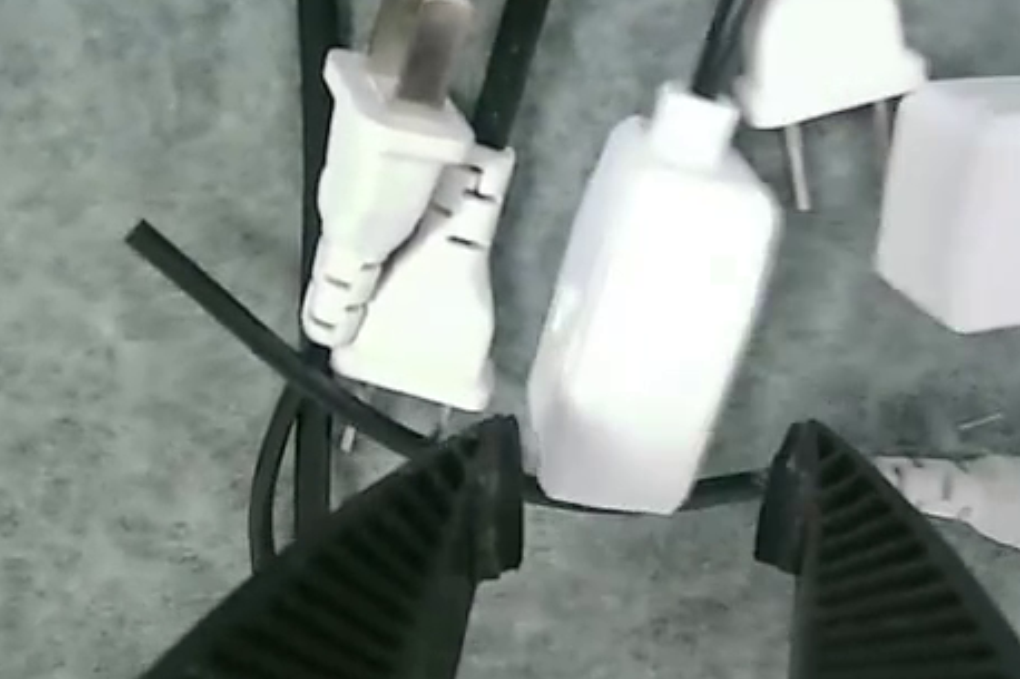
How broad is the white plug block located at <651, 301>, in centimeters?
Maybe 2.8 centimeters.
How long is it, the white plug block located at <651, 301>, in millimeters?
Around 58 millimeters long.
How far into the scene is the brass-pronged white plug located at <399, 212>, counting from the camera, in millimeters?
About 132 millimeters from the camera.
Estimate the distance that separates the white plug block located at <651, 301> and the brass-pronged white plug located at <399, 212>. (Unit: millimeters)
Best guess: 35 millimeters.
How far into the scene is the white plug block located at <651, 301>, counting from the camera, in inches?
Depth: 5.1 inches.
